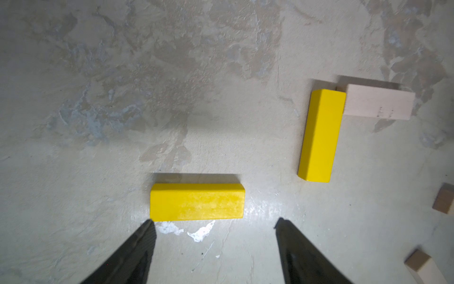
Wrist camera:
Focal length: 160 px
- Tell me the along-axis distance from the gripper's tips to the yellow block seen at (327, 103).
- 9.7 centimeters.
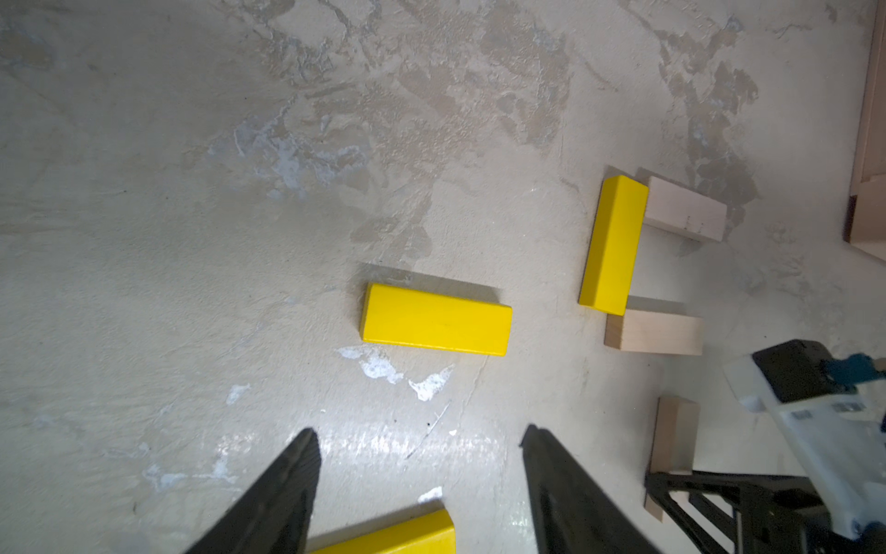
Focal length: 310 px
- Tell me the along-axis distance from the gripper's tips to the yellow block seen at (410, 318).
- 8.3 centimeters.
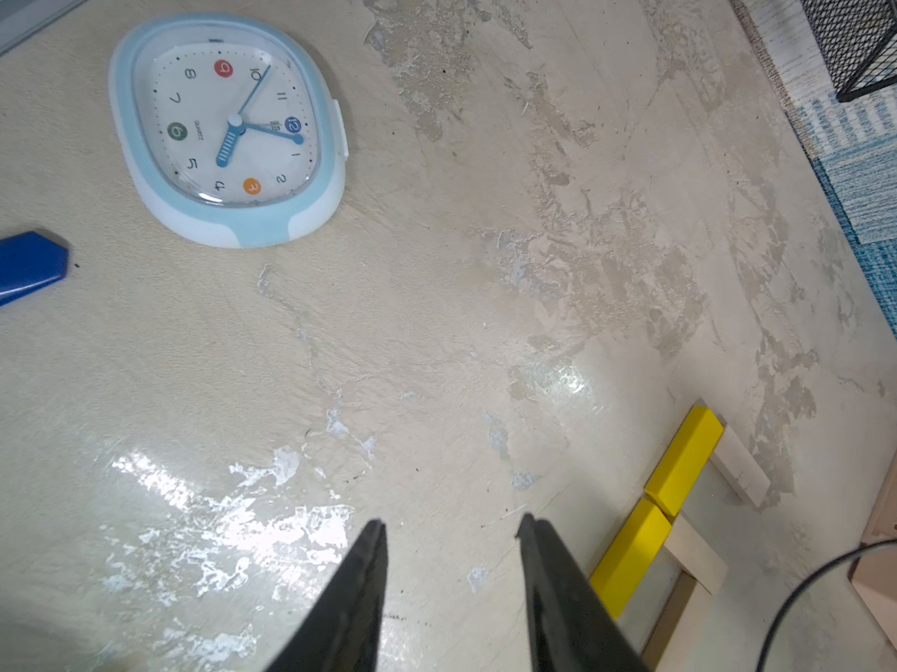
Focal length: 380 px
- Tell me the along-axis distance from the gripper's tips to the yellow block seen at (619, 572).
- 12.5 centimeters.
